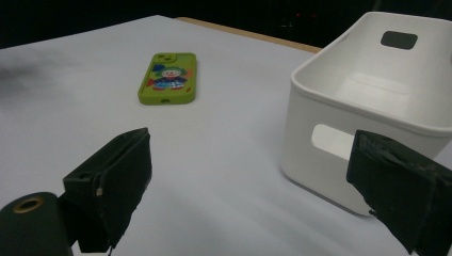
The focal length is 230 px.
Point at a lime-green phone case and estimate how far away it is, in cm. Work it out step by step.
Position in the image: (168, 83)
Opposite edges: (144, 78), (195, 78)
Apparent span = 195 - 144 = 51 px
True span ≈ 7.6 cm
Depth = focal length · true span / apparent span = 230 · 7.6 / 51 = 34.3 cm
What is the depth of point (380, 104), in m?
0.305
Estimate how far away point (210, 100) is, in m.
0.312
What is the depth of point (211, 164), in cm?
22.3
